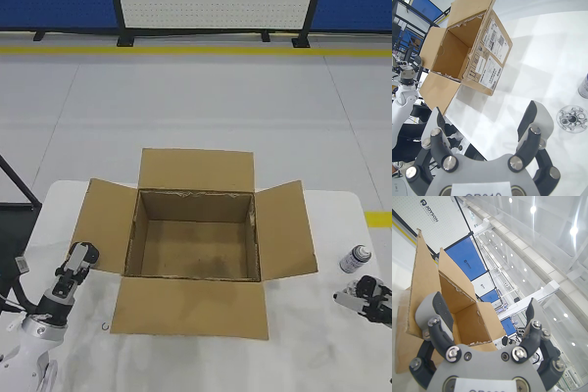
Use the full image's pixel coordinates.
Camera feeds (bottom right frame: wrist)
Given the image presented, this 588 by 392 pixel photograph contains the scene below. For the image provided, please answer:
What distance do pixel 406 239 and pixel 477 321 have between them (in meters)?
2.08

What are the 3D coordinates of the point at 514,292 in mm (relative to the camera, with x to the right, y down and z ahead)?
(2231, -143, 8084)

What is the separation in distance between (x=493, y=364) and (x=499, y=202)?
32.355 feet

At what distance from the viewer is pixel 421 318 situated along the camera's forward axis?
0.251 ft

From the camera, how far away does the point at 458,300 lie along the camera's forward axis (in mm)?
432

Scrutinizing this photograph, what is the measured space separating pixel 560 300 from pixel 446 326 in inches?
291.36

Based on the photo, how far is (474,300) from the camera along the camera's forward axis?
1.590 feet

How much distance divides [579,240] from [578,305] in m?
3.38

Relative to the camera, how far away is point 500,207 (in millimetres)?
6970

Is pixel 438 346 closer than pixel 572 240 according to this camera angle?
Yes

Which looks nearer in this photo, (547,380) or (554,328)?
(547,380)

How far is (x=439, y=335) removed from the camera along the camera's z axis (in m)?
0.07

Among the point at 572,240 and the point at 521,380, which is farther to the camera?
the point at 572,240

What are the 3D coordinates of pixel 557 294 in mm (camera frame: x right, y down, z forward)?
(4474, 20, 5900)

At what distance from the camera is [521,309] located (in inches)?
239.75

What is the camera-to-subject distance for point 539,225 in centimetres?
523.1

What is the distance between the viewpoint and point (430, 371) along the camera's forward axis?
0.06 meters
